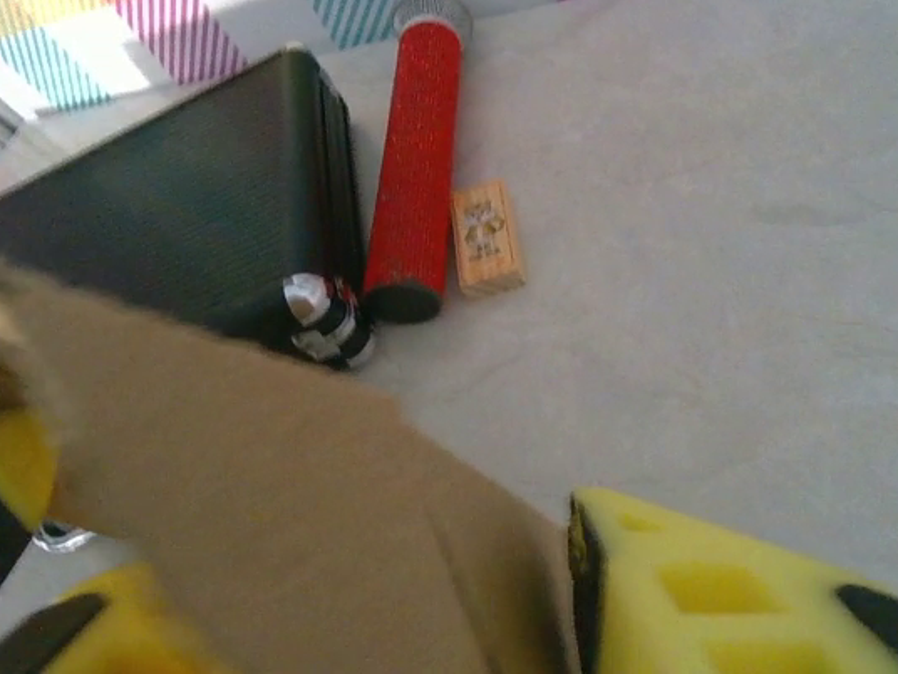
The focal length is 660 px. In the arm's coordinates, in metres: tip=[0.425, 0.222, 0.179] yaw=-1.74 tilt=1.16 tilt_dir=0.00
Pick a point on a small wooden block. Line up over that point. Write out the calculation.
Small wooden block: at (486, 238)
Where the gripper would land: (651, 670)
Offset right in the picture ≈ -0.042 m
Offset up in the picture ≈ 0.181 m
Picture right, in the arm's axes = (cos(yaw), sin(yaw)) = (cos(-1.74), sin(-1.74)) = (-0.168, -0.986)
Picture up, in the arm's axes = (-sin(yaw), cos(yaw)) = (0.986, -0.168)
Move = offset right × picture right + offset up × picture up = -0.042 × (-0.168, -0.986) + 0.181 × (0.986, -0.168) = (0.186, 0.011) m
Goal = tip + move = (0.425, 0.222) + (0.186, 0.011) = (0.611, 0.233) m
Distance to move = √(0.186² + 0.011²) = 0.186 m
Lined up before the move (within 0.02 m)? 0.186 ≥ 0.02, so no
